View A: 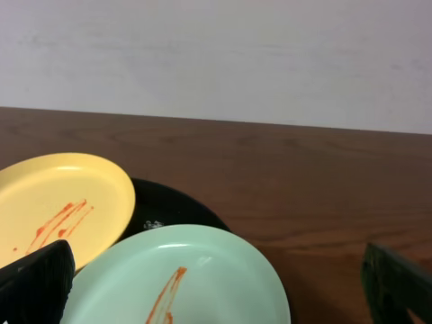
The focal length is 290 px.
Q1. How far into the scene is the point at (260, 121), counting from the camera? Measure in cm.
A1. In this image, the depth of the point at (260, 121) is roughly 60.1 cm.

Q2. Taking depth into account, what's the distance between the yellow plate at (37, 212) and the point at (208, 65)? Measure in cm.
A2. Measured point to point, the yellow plate at (37, 212) and the point at (208, 65) are 37.0 cm apart.

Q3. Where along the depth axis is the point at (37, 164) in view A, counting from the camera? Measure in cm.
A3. The range from the camera to the point at (37, 164) in view A is 37.1 cm.

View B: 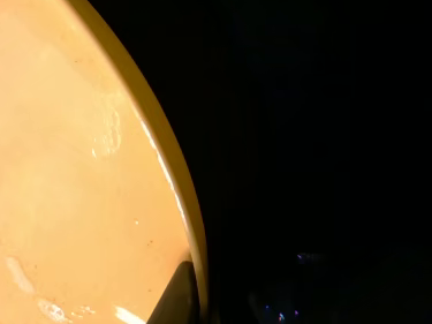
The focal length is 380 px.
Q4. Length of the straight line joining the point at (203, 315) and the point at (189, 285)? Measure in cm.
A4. From the point at (203, 315) to the point at (189, 285) it is 0.8 cm.

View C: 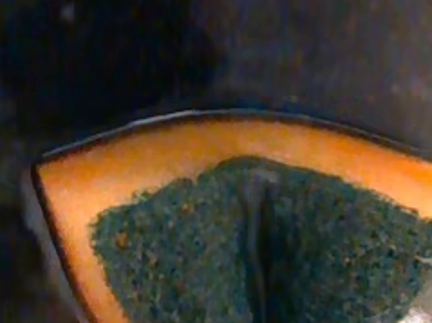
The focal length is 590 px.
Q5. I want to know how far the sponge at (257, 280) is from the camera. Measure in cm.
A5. Looking through the camera, the sponge at (257, 280) is about 7.7 cm away.

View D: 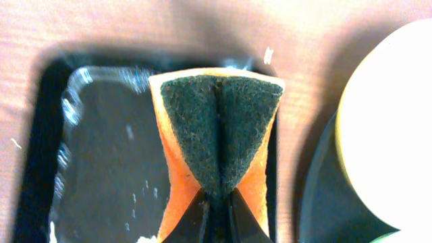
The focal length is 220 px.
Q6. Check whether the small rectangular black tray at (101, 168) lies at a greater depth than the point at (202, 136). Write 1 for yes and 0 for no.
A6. 1

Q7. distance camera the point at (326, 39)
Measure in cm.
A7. Looking through the camera, the point at (326, 39) is about 24.6 cm away.

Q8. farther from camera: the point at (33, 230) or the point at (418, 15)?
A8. Of the two, the point at (33, 230) and the point at (418, 15), the farther is the point at (418, 15).

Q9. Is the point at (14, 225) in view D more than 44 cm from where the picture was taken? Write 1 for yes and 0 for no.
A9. 0

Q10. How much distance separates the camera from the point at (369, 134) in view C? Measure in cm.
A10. The point at (369, 134) in view C has a depth from the camera of 9.2 cm.

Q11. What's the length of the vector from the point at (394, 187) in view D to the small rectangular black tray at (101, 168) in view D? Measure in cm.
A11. The actual distance between the point at (394, 187) in view D and the small rectangular black tray at (101, 168) in view D is close to 28.2 cm.

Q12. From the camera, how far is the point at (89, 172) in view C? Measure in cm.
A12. Seen from the camera, the point at (89, 172) in view C lies at a depth of 8.1 cm.

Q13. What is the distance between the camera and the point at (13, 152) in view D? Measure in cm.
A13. The point at (13, 152) in view D lies at roughly 19.3 cm from the camera.

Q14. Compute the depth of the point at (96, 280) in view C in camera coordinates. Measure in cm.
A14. The image puts the point at (96, 280) in view C at a depth of 7.8 cm.

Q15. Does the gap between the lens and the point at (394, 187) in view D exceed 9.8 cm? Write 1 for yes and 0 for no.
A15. 1

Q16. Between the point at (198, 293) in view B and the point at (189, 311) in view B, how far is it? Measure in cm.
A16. As the crow flies, the point at (189, 311) in view B to the point at (198, 293) in view B is 0.8 cm.

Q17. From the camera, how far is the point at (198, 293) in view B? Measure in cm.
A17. The point at (198, 293) in view B has a depth from the camera of 7.6 cm.

